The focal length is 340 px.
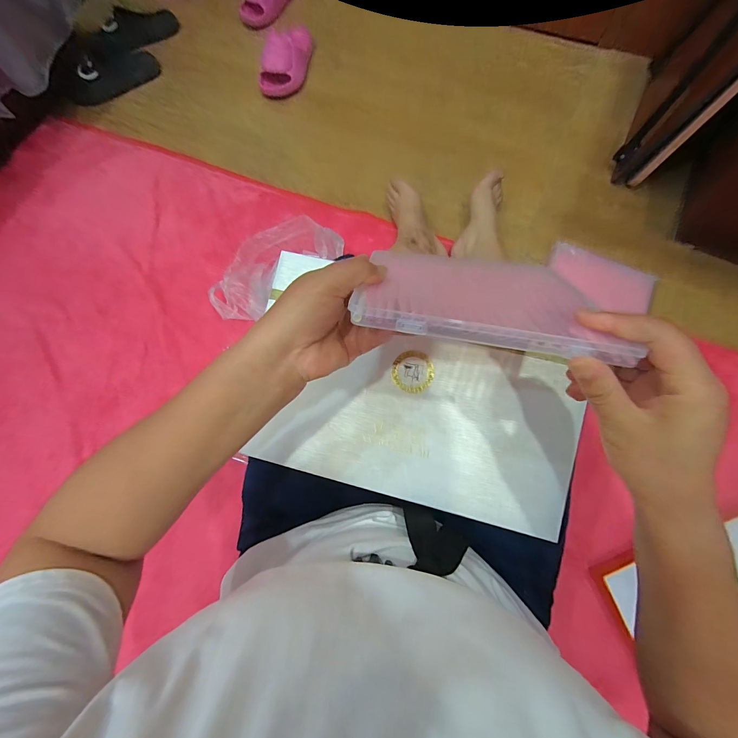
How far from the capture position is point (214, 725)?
154 millimetres

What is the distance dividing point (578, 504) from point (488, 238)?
0.533m

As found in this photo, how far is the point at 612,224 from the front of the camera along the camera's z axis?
0.774m

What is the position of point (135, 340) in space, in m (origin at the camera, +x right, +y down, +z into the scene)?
(-0.510, -0.062, 0.736)

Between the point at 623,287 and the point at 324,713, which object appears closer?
the point at 324,713

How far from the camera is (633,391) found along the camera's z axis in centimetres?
25.4

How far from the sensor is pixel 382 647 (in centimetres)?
19.5

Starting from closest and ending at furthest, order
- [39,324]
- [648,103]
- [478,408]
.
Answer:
[478,408] < [39,324] < [648,103]

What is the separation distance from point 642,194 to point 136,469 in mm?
1094

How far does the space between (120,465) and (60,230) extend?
3.064ft

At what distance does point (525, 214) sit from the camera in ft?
2.599

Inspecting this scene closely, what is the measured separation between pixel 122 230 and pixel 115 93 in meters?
0.576

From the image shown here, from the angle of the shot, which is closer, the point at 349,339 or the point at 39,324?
the point at 349,339

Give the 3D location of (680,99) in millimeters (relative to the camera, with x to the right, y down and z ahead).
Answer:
(626, -541, 676)

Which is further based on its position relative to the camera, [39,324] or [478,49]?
[478,49]

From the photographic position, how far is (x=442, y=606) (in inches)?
8.76

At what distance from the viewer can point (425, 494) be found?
36.5 centimetres

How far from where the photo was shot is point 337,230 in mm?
792

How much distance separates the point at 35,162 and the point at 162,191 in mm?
396

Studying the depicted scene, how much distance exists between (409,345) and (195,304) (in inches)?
23.05

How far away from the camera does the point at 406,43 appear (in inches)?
39.67

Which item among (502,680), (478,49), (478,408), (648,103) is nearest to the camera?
(502,680)

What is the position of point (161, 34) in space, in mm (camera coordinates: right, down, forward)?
(-669, -1079, 1089)
